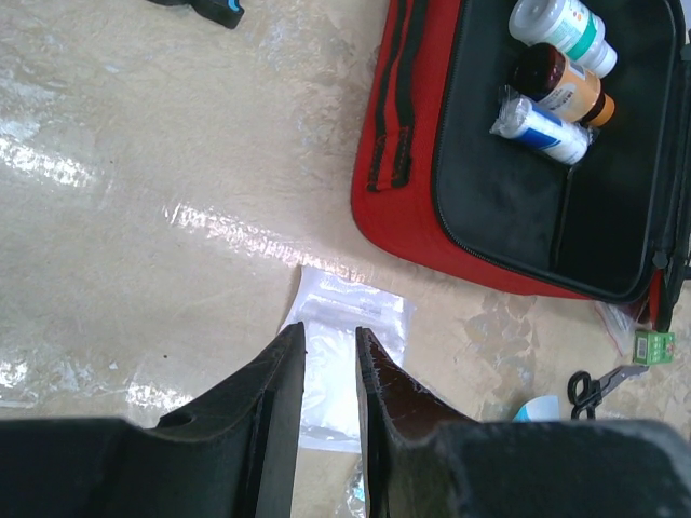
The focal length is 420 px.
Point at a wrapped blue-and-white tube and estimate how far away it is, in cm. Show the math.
Position in the image: (538, 123)
Endpoints: (534, 149), (550, 114)
Apparent size = sqrt((550 - 534)^2 + (149 - 114)^2) = 38 px
Actual size: about 2.8 cm
Depth = focal length * actual size / apparent size = 420 * 2.8 / 38 = 30.9 cm
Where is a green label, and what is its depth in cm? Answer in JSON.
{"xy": [561, 30], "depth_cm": 32.3}
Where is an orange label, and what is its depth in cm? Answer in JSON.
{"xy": [561, 83], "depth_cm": 31.7}
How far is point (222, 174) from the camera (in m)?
0.242
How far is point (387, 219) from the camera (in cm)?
25.3
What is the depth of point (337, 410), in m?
0.263
